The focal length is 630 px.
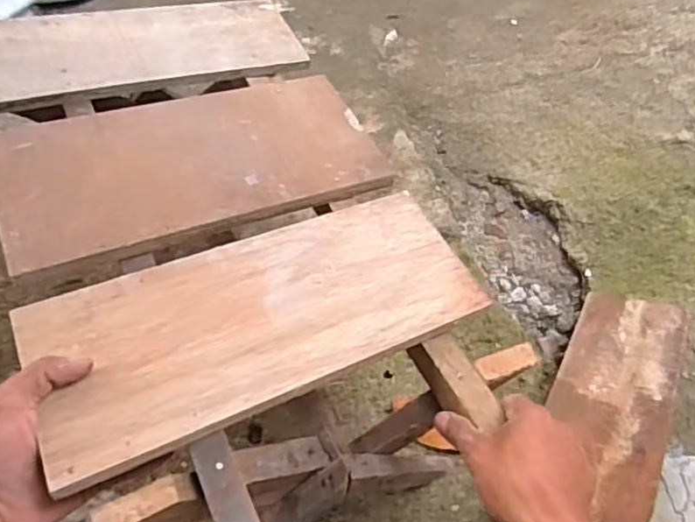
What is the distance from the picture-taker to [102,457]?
441 mm

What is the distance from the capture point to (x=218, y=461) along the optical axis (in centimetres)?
45.7

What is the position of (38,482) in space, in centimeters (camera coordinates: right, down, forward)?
(-19.9, 14.2, 44.0)

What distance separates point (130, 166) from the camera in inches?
23.72

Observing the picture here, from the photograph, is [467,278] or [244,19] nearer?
[467,278]

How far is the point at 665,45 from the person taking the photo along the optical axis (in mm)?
1084

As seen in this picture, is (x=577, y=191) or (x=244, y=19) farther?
(x=577, y=191)

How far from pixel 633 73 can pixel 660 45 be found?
10.0 centimetres

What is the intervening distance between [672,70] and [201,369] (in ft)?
3.206

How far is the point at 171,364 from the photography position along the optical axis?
0.484 metres

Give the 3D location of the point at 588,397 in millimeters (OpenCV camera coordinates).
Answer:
(259, 145, 663)

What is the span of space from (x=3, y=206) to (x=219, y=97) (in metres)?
0.231

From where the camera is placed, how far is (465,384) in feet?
1.667

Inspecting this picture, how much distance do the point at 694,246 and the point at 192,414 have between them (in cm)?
72.6

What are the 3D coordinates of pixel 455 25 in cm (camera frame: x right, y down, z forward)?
(19.9, -43.2, 112.1)

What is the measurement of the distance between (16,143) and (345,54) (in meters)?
0.607

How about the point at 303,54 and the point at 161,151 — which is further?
the point at 303,54

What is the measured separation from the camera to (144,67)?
0.708m

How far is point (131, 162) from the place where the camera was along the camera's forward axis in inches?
23.81

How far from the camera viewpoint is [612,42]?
1098 mm

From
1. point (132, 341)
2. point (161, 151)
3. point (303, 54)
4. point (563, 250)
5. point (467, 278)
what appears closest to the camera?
point (132, 341)

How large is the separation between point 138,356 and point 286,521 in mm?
181

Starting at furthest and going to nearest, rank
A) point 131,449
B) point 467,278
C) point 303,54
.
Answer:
1. point 303,54
2. point 467,278
3. point 131,449
